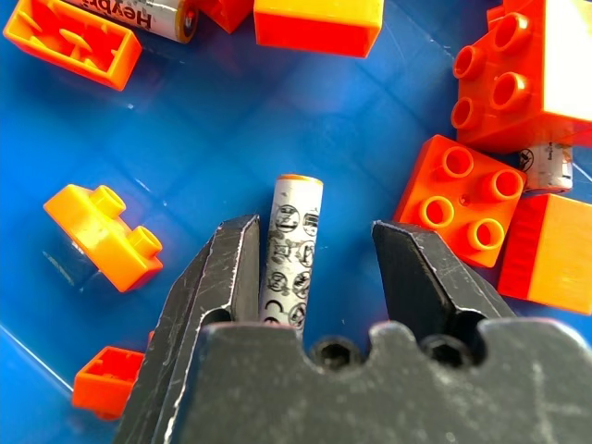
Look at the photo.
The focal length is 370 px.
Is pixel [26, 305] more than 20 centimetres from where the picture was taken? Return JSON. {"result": false}
